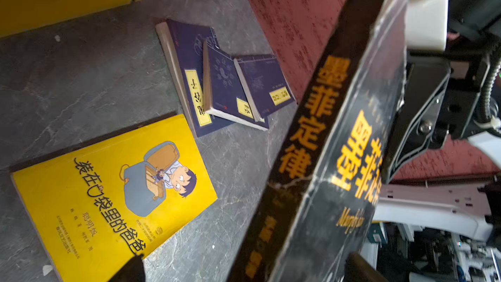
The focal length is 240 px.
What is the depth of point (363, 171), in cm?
10.7
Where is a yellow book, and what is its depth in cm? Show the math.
Position in the image: (110, 198)
Edges: (96, 143), (145, 256)
Size in pixels = sqrt((145 - 96)^2 + (256 - 143)^2) = 123 px
True size: about 14.2 cm
Depth = focal length * true size / size in pixels = 240 * 14.2 / 123 = 27.7 cm
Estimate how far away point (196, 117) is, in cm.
40.4
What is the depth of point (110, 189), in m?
0.287
